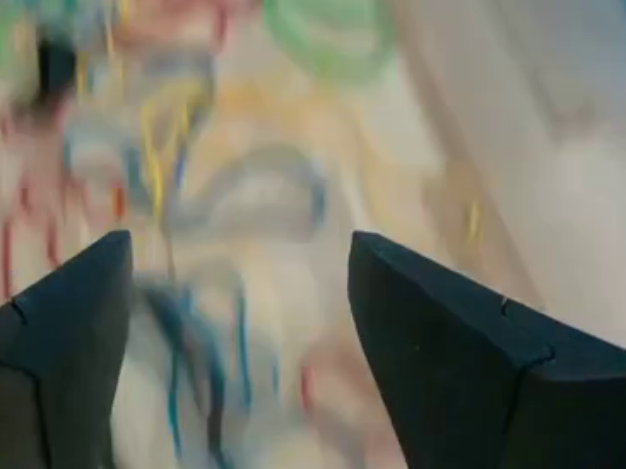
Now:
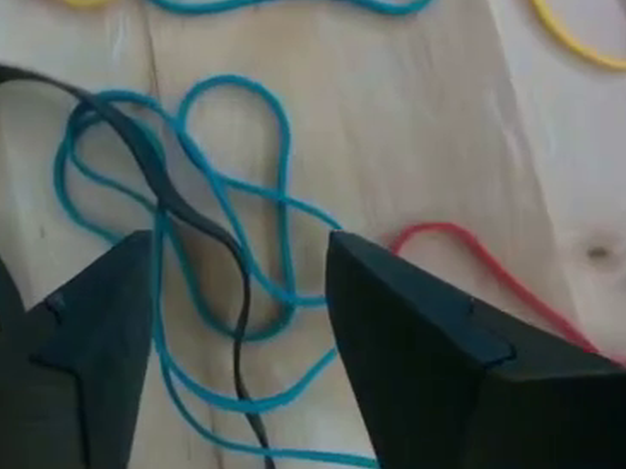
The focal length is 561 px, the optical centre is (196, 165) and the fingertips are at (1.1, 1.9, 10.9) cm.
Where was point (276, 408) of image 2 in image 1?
out of view
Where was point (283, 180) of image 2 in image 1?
[242, 331]
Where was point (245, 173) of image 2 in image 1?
[222, 327]
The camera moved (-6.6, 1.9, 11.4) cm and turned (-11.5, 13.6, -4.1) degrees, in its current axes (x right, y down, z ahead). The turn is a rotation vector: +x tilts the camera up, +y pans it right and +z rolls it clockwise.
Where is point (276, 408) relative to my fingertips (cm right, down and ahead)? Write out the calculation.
In image 1: out of view, so can't triangulate
Estimated depth ≈ 14.0 cm
Right of the camera = (x − centre x) × depth / focal length = (276 − 196) × 14.0 / 561 = 2.0 cm
Down from the camera = (y − centre y) × depth / focal length = (408 − 165) × 14.0 / 561 = 6.1 cm
From the fingertips = (right, down, depth) − fingertips = (2.0, 6.1, 14.0) − (1.1, 1.9, 10.9) = (0.9, 4.2, 3.1) cm
Is that point where the fingertips would close? no
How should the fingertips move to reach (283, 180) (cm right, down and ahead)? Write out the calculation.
In image 1: (242, 331)
Lens distortion: small
With the camera's turn undone = (242, 331) rotated by (11.5, -13.6, 4.1) degrees = (101, 213)
Disparity in x = 101 − 283 = -182 px
Pixels from centre = 101 − 196 = -95 px
Depth = (focal length × move right − pixels from centre × move ahead) / disparity = (561 × (-6.6) − (-95) × 11.4) / (-182) = (-3702.6 − (-1083)) / (-182) = -2619.6 / (-182) = 14.4 cm
Right of the camera = (x − centre x) × depth / focal length = (283 − 196) × 14.4 / 561 = 2.2 cm
Down from the camera = (y − centre y) × depth / focal length = (180 − 165) × 14.4 / 561 = 0.4 cm
From the fingertips = (right, down, depth) − fingertips = (2.2, 0.4, 14.4) − (1.1, 1.9, 10.9) = (1.1, -1.5, 3.5) cm
Is that point where the fingertips would close? no
